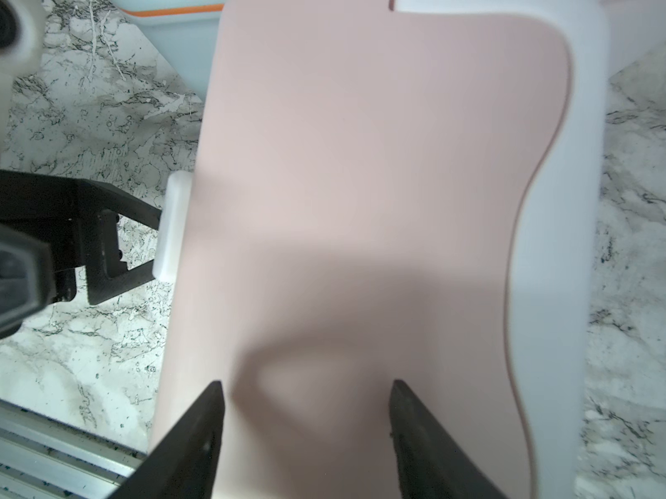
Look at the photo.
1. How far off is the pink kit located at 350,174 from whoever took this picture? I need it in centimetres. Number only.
11
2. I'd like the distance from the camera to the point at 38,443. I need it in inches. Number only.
10
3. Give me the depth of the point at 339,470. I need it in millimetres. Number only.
100
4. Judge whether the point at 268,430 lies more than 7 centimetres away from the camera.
Yep.
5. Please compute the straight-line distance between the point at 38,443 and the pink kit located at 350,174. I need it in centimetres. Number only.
39
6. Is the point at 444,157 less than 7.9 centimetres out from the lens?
Nope.
